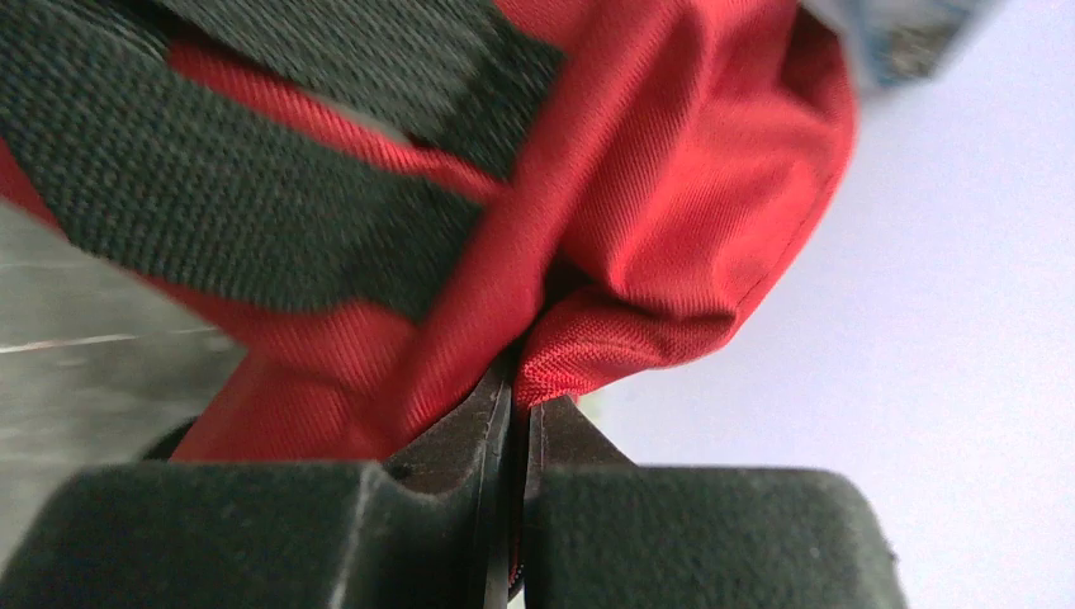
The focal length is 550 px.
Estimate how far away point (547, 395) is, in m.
0.11
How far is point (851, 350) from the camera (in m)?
0.53
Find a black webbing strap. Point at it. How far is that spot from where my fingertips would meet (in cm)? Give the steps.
Where the fingertips would meet: pixel (526, 371), depth ≈ 14.9 cm
Black webbing strap: pixel (184, 187), depth ≈ 12.2 cm
Forward = object depth - fingertip depth = 12.2 - 14.9 = -2.7 cm
Right of the fingertips ≈ -7.6 cm
Down from the fingertips ≈ -4.4 cm
Total distance = sqrt(forward^2 + right^2 + down^2) = sqrt((-2.7)^2 + (-7.6)^2 + (-4.4)^2) = 9.2 cm
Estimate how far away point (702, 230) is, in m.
0.14
